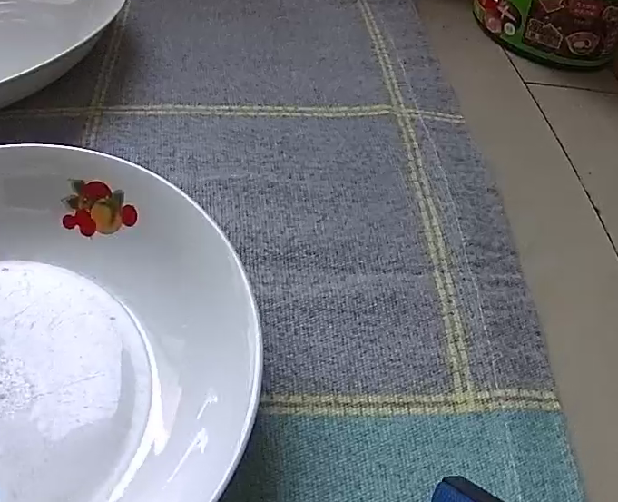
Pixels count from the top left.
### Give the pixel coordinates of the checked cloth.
[310, 135]

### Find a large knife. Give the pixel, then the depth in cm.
Not in the image.

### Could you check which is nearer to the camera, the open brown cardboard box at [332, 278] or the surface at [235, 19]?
Open brown cardboard box not found.

